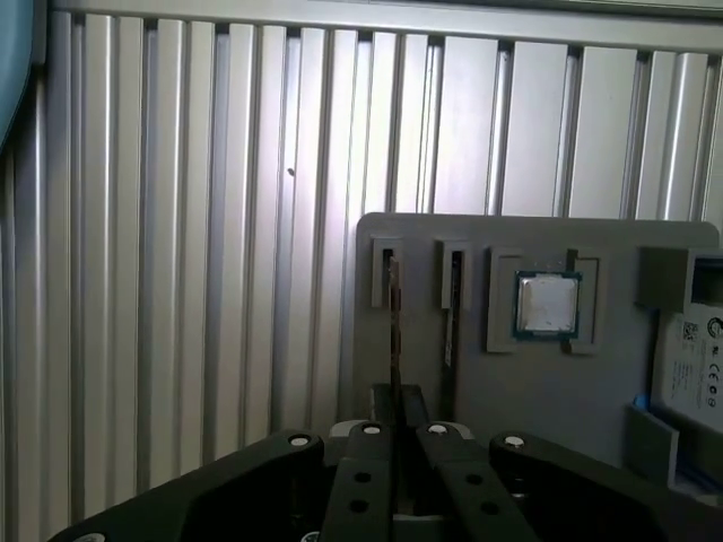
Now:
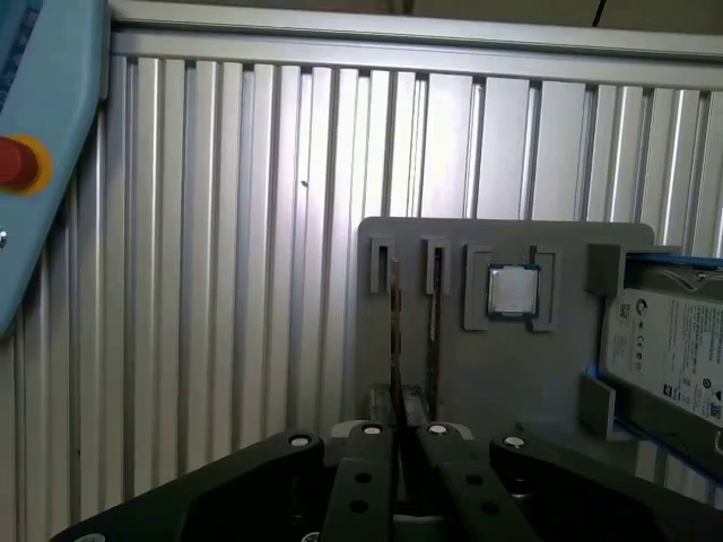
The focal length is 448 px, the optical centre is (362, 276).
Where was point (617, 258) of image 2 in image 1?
[684, 266]
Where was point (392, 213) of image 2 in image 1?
[399, 208]
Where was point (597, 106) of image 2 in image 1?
[650, 78]
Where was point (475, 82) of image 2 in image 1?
[500, 49]
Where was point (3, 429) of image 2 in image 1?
out of view
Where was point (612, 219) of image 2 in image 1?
[667, 216]
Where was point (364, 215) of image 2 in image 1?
[364, 209]
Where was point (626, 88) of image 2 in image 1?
[687, 55]
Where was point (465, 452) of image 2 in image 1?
on the gripper
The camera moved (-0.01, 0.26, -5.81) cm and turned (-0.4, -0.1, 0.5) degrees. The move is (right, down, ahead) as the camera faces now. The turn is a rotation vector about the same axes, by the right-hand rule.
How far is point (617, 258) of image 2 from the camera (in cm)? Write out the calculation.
In image 1: (684, 266)
Lens distortion: small
Corrected for the turn = (684, 266) rotated by (0.4, 0.1, -0.5) degrees = (685, 260)
Parallax in x = 685 - 617 = 68 px
Pixels from centre = 685 - 362 = 323 px
Depth = (focal length × move right - pixels from centre × move ahead) / parallax = (448 × (-0.01) - 323 × (-5.81)) / 68 = (-4.48 - (-1876.63)) / 68 = 1872.15 / 68 = 27.5 cm
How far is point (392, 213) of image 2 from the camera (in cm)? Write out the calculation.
In image 1: (399, 208)
Lens distortion: small
Corrected for the turn = (399, 208) rotated by (0.4, 0.1, -0.5) degrees = (399, 204)
Parallax in y = 204 - 213 = -9 px, too small to triangulate
Depth by eye ≈ 31.1 cm
